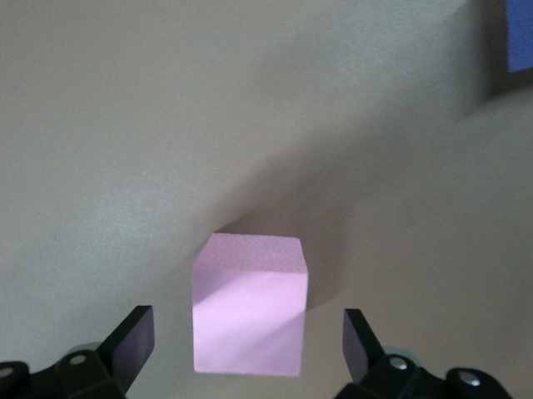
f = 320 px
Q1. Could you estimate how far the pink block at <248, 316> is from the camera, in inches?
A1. About 6.5 inches.

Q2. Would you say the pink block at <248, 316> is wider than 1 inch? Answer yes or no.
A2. Yes.

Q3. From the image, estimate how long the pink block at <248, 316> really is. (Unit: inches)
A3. About 3.2 inches.

